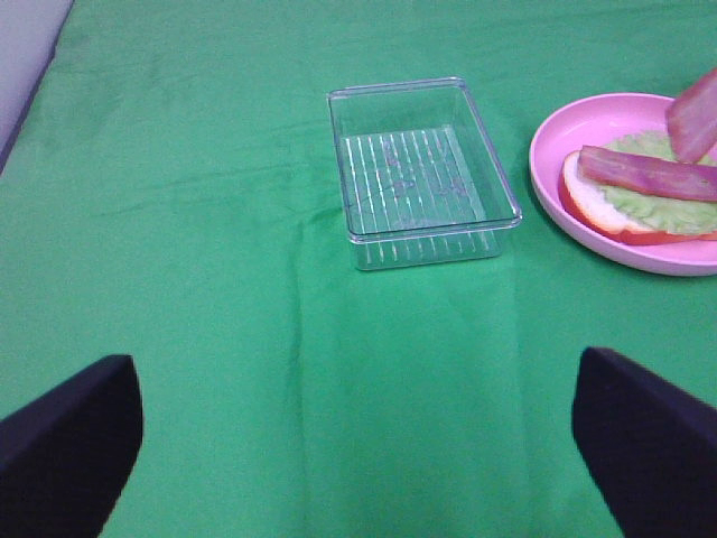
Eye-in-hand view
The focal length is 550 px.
How far does the camera sit from the bacon strip at pixel (643, 174) in mm? Format: JSON -> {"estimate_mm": 462}
How far does the camera sit from the bread slice at pixel (580, 196) in mm? Format: JSON -> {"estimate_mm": 462}
The bread slice at pixel (580, 196), relative to the gripper: left side or right side? Format: JSON -> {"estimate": "right"}
The bacon strip at pixel (643, 174) is on the left or the right of the end effector? Format: JSON -> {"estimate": "right"}
